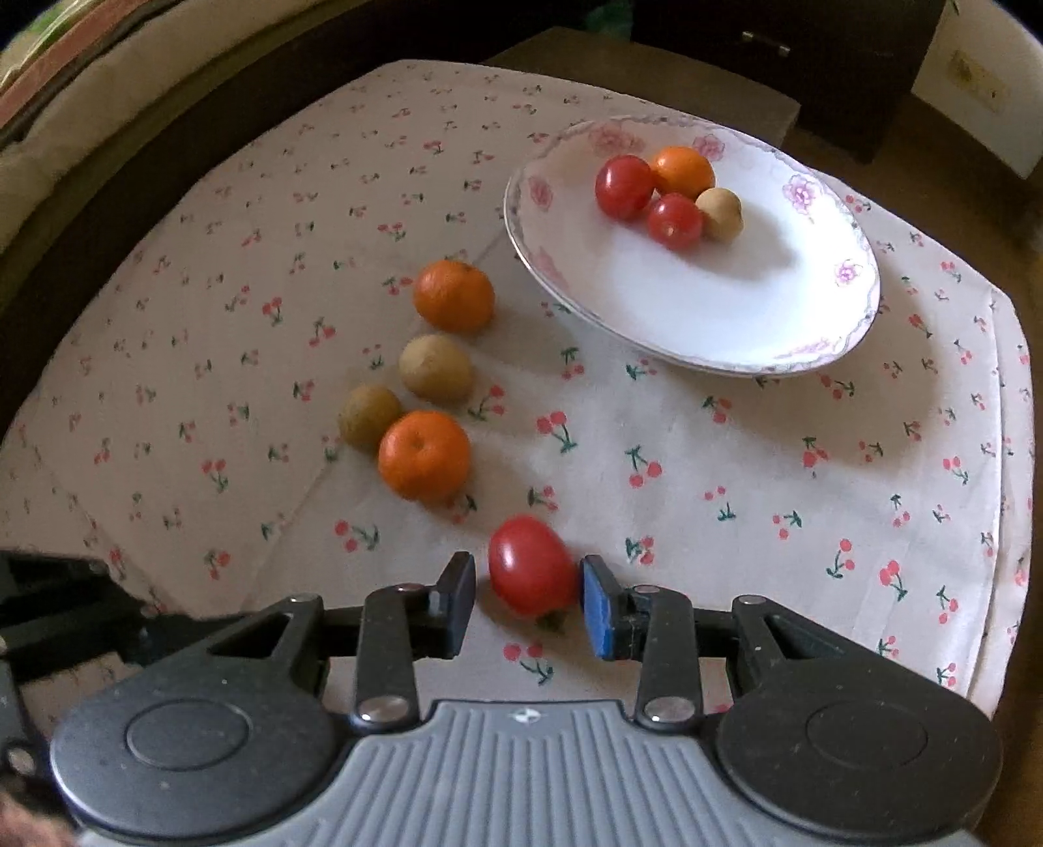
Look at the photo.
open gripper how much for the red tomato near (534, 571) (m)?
0.025
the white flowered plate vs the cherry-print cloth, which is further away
white flowered plate
